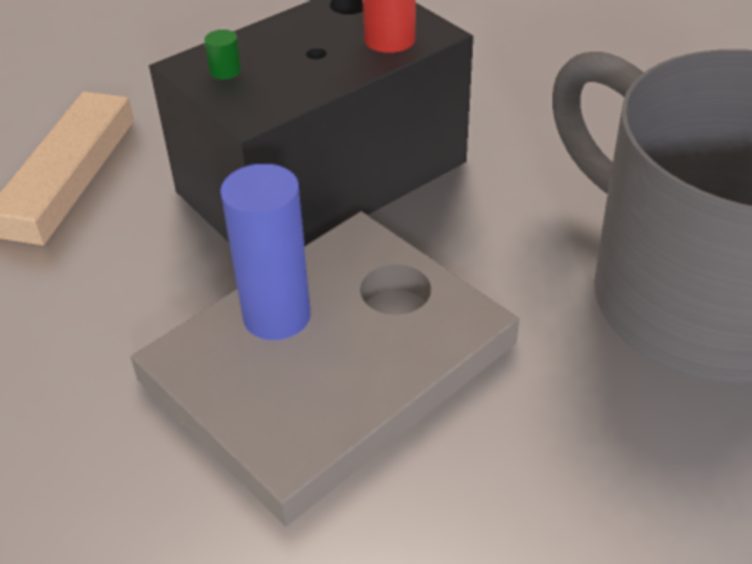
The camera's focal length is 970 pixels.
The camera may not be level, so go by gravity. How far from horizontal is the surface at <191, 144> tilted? 90 degrees
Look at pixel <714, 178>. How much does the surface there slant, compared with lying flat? 89 degrees
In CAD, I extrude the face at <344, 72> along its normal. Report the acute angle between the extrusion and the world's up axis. 0 degrees
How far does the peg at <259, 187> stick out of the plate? 2.0 inches
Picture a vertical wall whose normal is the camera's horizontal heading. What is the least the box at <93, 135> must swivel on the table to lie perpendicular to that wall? 15 degrees
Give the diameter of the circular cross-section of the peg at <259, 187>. 0.8 inches
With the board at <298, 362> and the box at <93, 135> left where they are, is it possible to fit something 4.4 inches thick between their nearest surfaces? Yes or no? no
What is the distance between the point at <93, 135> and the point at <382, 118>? 4.6 inches
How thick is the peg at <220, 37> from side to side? 0.4 inches
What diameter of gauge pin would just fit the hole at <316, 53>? 0.3 inches
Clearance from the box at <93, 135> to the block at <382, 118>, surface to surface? 1.3 inches
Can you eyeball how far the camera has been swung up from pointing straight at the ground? 46 degrees
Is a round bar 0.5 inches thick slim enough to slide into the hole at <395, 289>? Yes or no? yes
